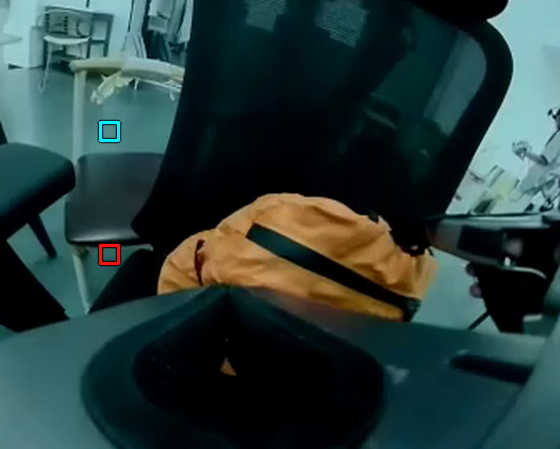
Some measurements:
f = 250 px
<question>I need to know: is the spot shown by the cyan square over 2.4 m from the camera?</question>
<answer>no</answer>
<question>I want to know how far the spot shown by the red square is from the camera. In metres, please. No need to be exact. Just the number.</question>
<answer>0.82</answer>
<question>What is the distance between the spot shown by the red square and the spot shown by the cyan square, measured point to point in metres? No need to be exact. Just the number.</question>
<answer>1.12</answer>
